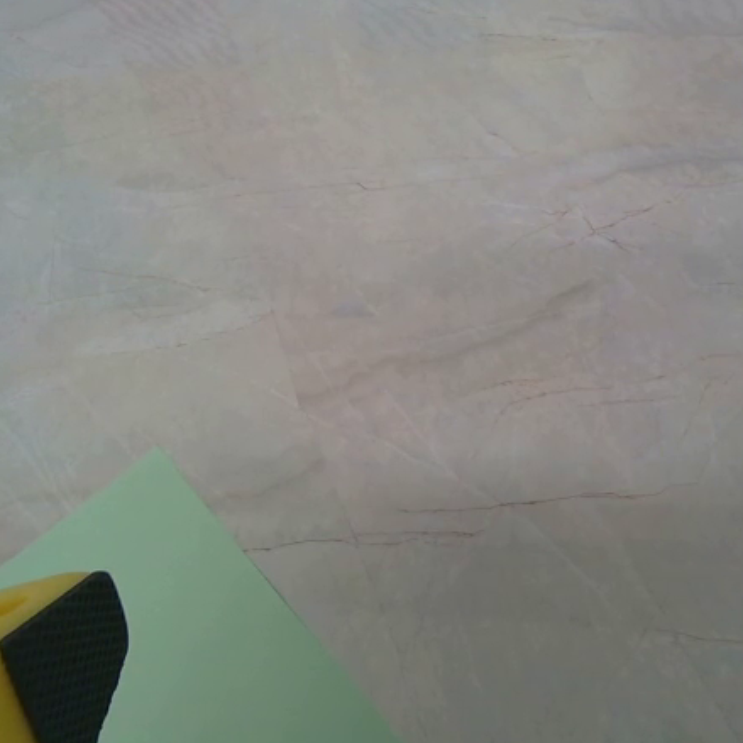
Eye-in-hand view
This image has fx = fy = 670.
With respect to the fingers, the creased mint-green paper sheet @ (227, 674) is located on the left.
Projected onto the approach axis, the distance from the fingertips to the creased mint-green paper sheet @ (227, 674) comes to 3.5 centimetres.
